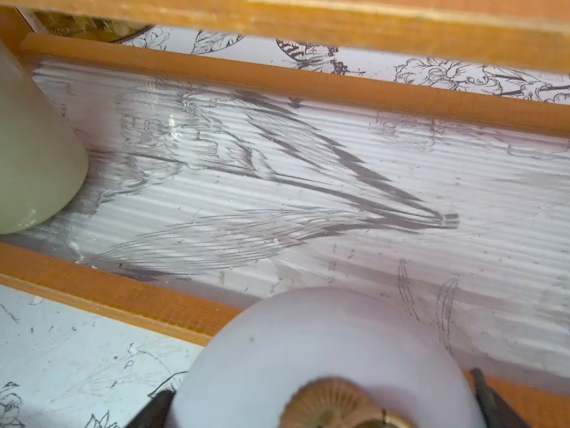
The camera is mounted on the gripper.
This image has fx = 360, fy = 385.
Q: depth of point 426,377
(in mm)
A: 79 mm.
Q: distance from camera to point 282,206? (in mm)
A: 241 mm.
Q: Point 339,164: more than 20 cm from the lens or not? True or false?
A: True.
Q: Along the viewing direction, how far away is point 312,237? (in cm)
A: 22.6 cm.
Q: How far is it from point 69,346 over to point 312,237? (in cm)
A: 14.7 cm.
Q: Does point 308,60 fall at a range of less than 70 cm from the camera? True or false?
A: True.
